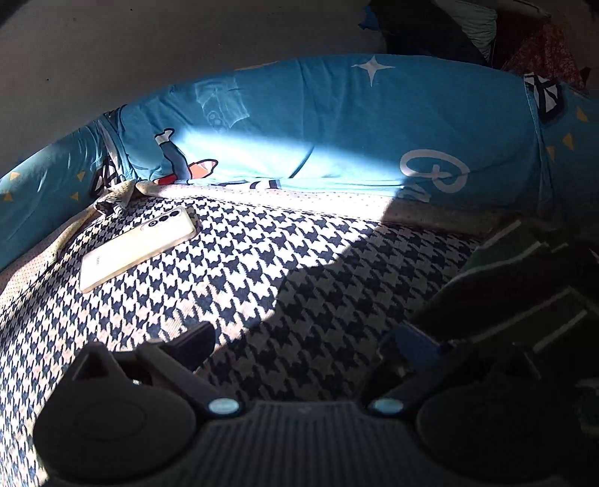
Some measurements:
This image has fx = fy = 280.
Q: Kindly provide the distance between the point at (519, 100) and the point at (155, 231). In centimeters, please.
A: 44.6 centimeters
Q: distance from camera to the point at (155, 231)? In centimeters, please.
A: 30.6 centimeters
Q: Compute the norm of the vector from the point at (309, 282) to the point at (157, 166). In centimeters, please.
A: 38.6 centimeters
